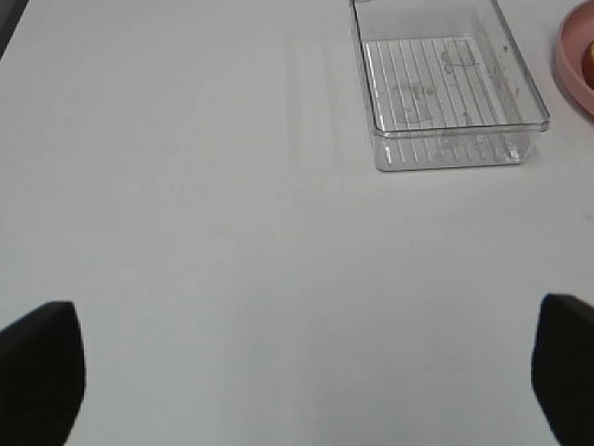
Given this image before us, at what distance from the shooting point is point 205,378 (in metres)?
0.370

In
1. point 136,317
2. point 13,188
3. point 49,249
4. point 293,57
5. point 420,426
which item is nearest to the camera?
point 420,426

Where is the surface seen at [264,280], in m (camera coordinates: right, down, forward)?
(-0.022, 0.040, 0.412)

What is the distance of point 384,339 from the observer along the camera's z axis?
38.2cm

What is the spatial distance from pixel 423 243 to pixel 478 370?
0.320ft

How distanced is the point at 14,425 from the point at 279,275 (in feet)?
1.041

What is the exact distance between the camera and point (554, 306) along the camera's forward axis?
0.113 m

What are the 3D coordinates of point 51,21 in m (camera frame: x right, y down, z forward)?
(-0.254, -0.208, 0.603)

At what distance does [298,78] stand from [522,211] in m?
0.233

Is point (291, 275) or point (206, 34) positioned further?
point (206, 34)

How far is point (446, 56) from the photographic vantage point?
0.557 m

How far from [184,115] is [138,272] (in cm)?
16.2

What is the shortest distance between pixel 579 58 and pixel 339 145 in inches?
9.75

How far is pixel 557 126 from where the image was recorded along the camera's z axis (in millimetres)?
496

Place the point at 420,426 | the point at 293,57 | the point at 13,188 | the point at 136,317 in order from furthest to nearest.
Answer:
the point at 293,57
the point at 13,188
the point at 136,317
the point at 420,426

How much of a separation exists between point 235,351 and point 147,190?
15.7 cm

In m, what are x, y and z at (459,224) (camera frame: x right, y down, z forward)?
(0.121, 0.001, 0.436)

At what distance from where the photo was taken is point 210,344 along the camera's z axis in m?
0.383

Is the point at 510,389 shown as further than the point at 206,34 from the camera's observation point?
No

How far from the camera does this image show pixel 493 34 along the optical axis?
1.716ft

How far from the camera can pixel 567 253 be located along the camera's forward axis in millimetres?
419

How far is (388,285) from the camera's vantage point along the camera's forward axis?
40.6 centimetres
